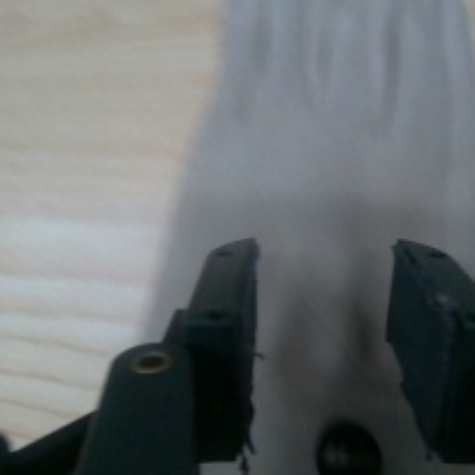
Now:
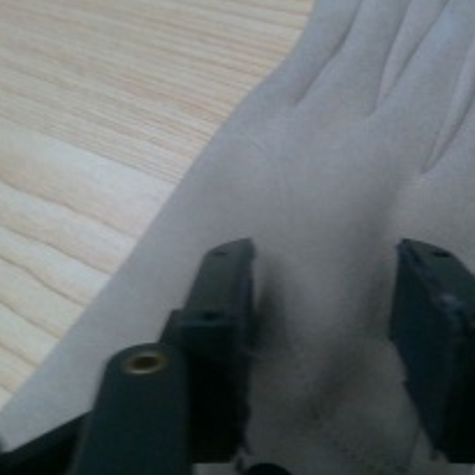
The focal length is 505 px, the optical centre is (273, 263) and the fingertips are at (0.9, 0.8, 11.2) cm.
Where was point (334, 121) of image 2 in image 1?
[282, 134]
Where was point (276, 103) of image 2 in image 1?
[226, 123]
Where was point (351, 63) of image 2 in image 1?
[278, 77]
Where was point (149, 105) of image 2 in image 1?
[108, 162]
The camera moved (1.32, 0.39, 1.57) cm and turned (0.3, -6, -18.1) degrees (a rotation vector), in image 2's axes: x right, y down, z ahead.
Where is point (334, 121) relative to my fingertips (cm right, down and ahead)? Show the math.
In image 1: (282, 134)
Lens distortion: small
Without the rotation = (282, 134) rotated by (-0.3, 6, 18.1) degrees = (374, 153)
Parallax in x = 374 − 334 = 40 px
Pixels from centre = 374 − 273 = 101 px
Depth = (focal length × move right − pixels from centre × move ahead) ÷ parallax = (505 × 1.32 − 101 × 1.57) ÷ 40 = (666.6 − 158.57) ÷ 40 = 508.03 ÷ 40 = 12.7 cm
Right of the camera = (x − centre x) × depth ÷ focal length = (334 − 273) × 12.7 ÷ 505 = 1.5 cm
Down from the camera = (y − centre y) × depth ÷ focal length = (121 − 263) × 12.7 ÷ 505 = -3.6 cm
From the fingertips = (right, down, depth) − fingertips = (1.5, -3.6, 12.7) − (0.9, 0.8, 11.2) = (0.6, -4.4, 1.5) cm
Would the fingertips close on that exact spot? no
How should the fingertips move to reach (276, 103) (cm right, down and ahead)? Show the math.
In image 1: (226, 123)
Lens distortion: small
Without the rotation = (226, 123) rotated by (-0.3, 6, 18.1) degrees = (323, 126)
Parallax in x = 323 − 276 = 47 px
Pixels from centre = 323 − 273 = 50 px
Depth = (focal length × move right − pixels from centre × move ahead) ÷ parallax = (505 × 1.32 − 50 × 1.57) ÷ 47 = (666.6 − 78.5) ÷ 47 = 588.1 ÷ 47 = 12.5 cm
Right of the camera = (x − centre x) × depth ÷ focal length = (276 − 273) × 12.5 ÷ 505 = 0.1 cm
Down from the camera = (y − centre y) × depth ÷ focal length = (103 − 263) × 12.5 ÷ 505 = -4.0 cm
From the fingertips = (right, down, depth) − fingertips = (0.1, -4.0, 12.5) − (0.9, 0.8, 11.2) = (-0.8, -4.8, 1.3) cm
Would the fingertips close on that exact spot? no
